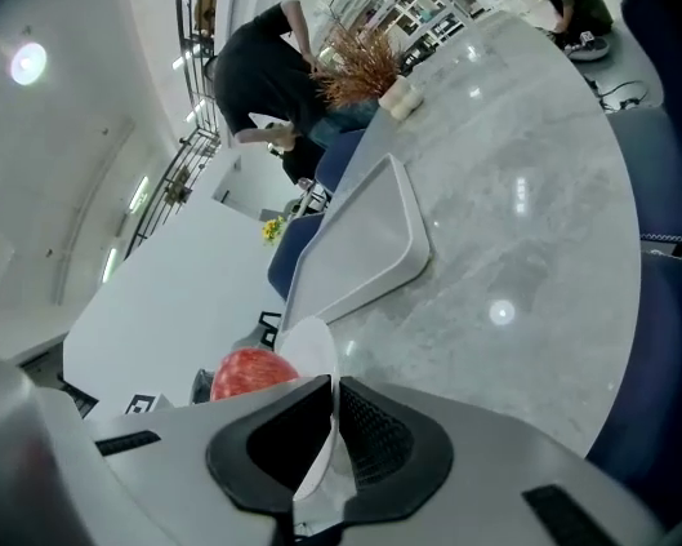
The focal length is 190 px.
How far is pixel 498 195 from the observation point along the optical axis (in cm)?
14.6

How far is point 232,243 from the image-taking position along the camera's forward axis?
2669 millimetres

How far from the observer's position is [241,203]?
4.237m

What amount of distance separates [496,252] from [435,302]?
6.8 centimetres

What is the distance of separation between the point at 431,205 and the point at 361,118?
841 millimetres

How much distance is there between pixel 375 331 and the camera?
22.0 cm

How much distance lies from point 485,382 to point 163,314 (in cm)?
325.3

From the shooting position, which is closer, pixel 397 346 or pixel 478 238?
pixel 478 238

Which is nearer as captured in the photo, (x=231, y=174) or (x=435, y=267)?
(x=435, y=267)

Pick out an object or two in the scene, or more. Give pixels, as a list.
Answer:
- apple [252,372]

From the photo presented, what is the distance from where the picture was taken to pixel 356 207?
0.385 meters

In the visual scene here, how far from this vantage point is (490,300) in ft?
0.409

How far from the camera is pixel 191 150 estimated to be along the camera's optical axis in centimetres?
333.7

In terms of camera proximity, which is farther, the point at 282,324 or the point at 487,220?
the point at 282,324

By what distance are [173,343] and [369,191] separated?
10.319ft

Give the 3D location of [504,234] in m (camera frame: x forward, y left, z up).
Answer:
(0.131, -0.133, 0.033)

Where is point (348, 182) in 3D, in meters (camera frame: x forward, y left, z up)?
(0.579, -0.025, 0.281)

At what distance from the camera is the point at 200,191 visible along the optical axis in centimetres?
332.0
